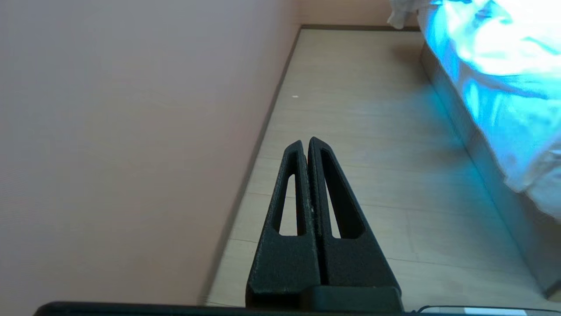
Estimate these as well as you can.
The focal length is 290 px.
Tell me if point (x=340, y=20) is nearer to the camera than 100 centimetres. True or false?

False

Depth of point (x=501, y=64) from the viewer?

65.1 centimetres

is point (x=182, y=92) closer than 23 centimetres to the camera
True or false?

False

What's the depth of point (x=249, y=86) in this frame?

101.4 centimetres

